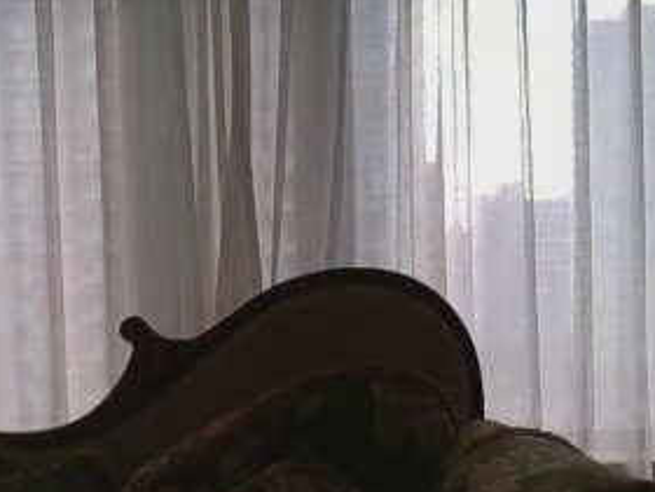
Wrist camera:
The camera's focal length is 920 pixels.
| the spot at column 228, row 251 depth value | 2.68 m |
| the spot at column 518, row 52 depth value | 2.83 m |
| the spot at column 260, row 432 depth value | 1.82 m |
